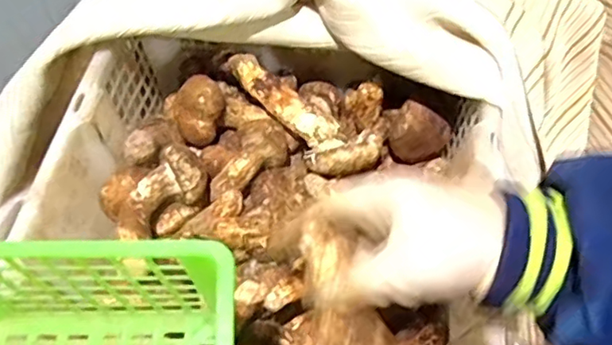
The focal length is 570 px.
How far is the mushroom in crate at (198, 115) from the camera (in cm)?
53.2
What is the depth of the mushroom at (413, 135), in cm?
55.6
